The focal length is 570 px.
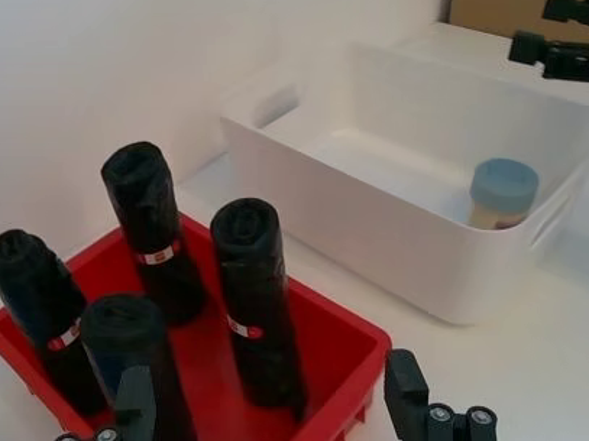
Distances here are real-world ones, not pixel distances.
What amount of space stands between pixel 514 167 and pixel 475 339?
5.64 inches

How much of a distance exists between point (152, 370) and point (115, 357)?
0.069 feet

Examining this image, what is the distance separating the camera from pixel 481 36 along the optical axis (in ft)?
2.78

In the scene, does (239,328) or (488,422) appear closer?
(488,422)

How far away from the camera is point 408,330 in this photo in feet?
1.52

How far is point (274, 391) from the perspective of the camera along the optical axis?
0.39 meters

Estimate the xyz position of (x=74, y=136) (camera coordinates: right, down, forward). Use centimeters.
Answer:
(-19.8, -7.5, 49.5)

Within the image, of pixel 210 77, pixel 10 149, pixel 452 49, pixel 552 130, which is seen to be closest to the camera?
pixel 10 149

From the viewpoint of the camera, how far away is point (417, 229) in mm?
415

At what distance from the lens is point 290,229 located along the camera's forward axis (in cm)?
54.1

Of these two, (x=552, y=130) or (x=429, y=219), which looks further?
(x=552, y=130)

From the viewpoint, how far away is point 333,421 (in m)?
0.34

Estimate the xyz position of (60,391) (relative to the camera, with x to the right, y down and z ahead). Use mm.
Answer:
(-161, 117, 384)

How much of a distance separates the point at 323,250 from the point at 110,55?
0.847 feet

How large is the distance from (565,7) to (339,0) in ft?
1.11

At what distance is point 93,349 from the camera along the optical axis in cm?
26.8

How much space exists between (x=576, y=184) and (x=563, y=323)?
10.8 centimetres

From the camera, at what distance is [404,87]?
594 millimetres

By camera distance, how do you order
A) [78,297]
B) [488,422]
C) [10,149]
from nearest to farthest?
[488,422] < [78,297] < [10,149]

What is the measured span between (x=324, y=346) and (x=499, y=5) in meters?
0.62

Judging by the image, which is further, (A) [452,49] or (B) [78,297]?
(A) [452,49]

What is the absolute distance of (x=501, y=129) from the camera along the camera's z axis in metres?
0.55

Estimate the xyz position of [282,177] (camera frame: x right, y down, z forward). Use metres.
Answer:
(-0.011, -0.038, 0.495)
